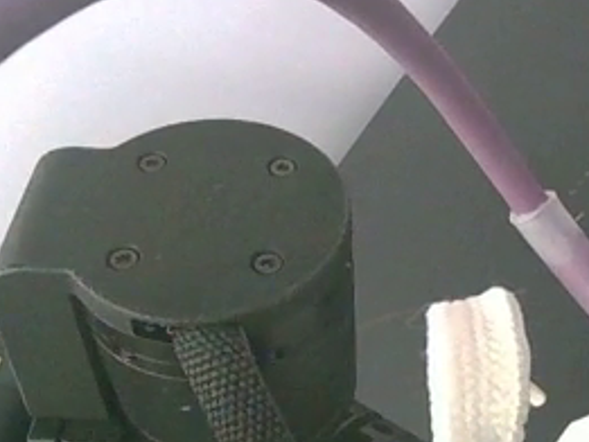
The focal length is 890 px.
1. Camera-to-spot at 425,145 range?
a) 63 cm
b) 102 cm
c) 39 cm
a
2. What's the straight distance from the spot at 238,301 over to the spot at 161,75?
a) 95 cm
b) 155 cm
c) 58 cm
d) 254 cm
c
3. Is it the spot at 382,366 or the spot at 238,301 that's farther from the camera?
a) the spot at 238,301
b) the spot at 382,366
b
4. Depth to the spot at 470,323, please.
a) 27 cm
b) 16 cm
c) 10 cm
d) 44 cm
c
